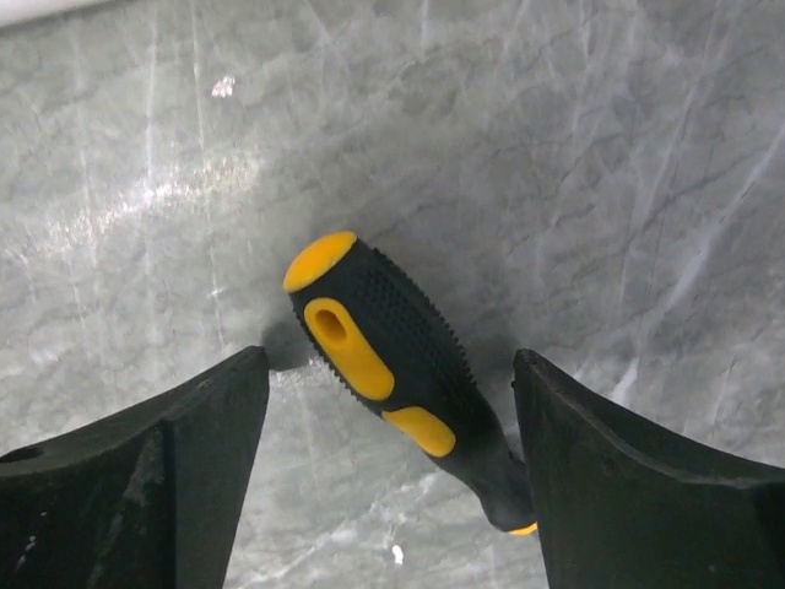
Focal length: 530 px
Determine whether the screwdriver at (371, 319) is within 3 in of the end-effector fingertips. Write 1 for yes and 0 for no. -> 1
